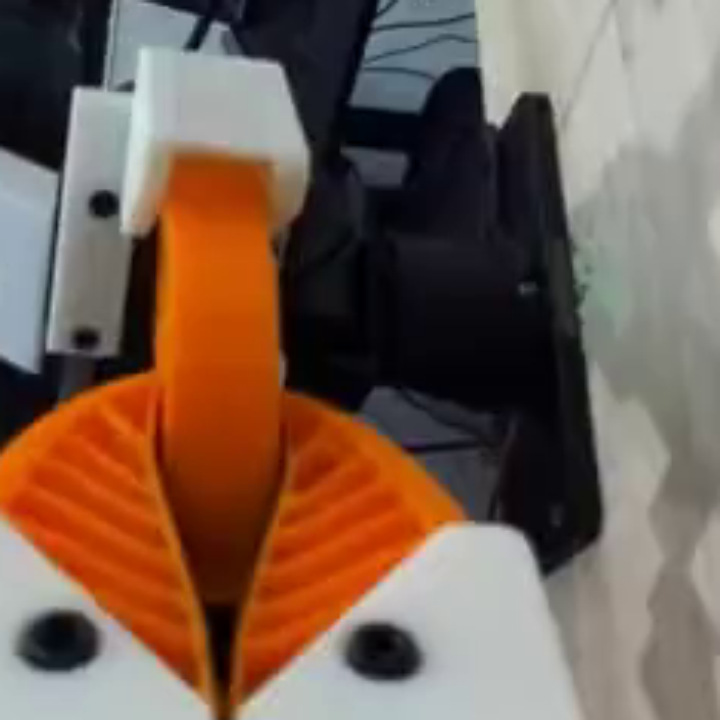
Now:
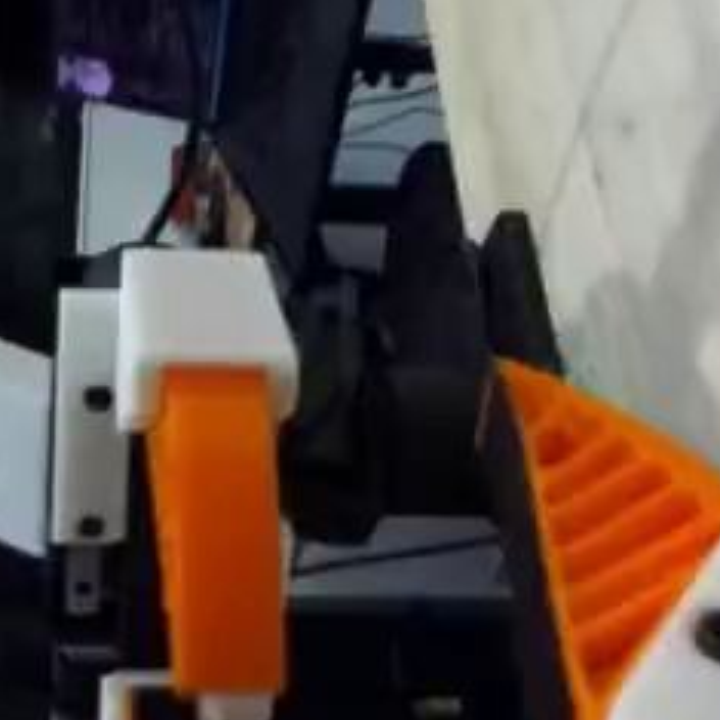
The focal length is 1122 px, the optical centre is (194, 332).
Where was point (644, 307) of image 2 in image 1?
[659, 182]
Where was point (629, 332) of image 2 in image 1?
[641, 209]
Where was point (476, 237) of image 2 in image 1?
[496, 120]
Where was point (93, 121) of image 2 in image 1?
[120, 25]
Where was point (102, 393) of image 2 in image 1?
[108, 198]
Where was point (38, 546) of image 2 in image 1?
[32, 362]
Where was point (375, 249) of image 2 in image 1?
[395, 173]
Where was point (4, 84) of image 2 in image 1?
out of view
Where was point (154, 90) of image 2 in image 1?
out of view
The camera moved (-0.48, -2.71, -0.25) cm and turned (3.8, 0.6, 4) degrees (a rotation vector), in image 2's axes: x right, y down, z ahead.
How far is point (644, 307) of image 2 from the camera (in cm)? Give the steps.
Match in image 1: (659, 182)
Lens distortion: small
With the camera's turn undone = (659, 182) rotated by (-3.8, -0.6, -4) degrees = (633, 226)
Disparity in y = 226 − 307 = -81 px
Pixels from centre = 226 − 332 = -106 px
Depth = (focal length × move down − pixels from centre × move ahead) / disparity = (1122 × (-2.71) − (-106) × (-0.25)) / (-81) = (-3040.62 − 26.5) / (-81) = -3067.12 / (-81) = 37.9 cm
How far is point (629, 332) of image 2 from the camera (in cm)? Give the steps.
Match in image 1: (641, 209)
Lens distortion: small
With the camera's turn undone = (641, 209) rotated by (-3.8, -0.6, -4) degrees = (618, 254)
Disparity in y = 254 − 332 = -78 px
Pixels from centre = 254 − 332 = -78 px
Depth = (focal length × move down − pixels from centre × move ahead) / disparity = (1122 × (-2.71) − (-78) × (-0.25)) / (-78) = (-3040.62 − 19.5) / (-78) = -3060.12 / (-78) = 39.2 cm
